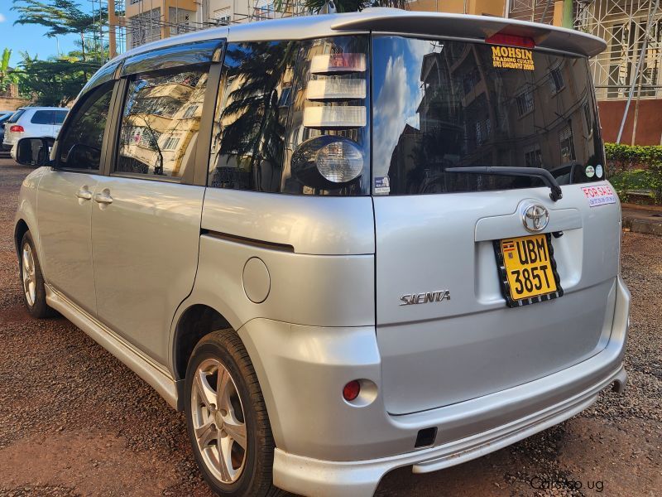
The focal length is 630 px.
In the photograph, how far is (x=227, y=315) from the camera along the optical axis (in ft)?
7.66

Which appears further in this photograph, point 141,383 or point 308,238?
point 141,383

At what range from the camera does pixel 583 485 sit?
272cm

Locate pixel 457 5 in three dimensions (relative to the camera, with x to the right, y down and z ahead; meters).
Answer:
(3.34, -6.43, 16.70)

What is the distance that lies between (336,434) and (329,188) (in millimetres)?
813

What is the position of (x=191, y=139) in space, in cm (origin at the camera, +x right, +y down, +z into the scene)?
(-60, -47, 271)

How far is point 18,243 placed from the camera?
16.4ft

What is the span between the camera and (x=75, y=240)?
12.1 ft

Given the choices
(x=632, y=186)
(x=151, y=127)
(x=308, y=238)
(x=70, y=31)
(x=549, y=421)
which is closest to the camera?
(x=308, y=238)

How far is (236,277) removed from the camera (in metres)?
2.30

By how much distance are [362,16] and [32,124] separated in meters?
18.8

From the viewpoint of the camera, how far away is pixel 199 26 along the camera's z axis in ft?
90.3

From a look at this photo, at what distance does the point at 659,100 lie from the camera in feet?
43.3

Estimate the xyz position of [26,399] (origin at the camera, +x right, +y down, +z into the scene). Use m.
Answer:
(-1.69, 0.84, 3.50)

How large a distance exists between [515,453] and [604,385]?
0.53m

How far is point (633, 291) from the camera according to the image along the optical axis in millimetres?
5742

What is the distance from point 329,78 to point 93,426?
2.18 meters

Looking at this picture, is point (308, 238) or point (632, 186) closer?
point (308, 238)

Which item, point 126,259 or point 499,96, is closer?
point 499,96

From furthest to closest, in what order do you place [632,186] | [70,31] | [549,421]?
[70,31] > [632,186] > [549,421]

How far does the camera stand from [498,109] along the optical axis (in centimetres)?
239

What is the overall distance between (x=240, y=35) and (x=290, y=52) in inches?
14.5

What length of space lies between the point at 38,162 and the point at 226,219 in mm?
2521
